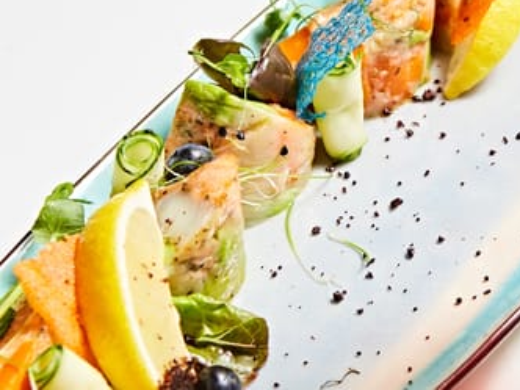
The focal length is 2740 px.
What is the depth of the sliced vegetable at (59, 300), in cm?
73.3
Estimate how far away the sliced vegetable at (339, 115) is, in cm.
81.2
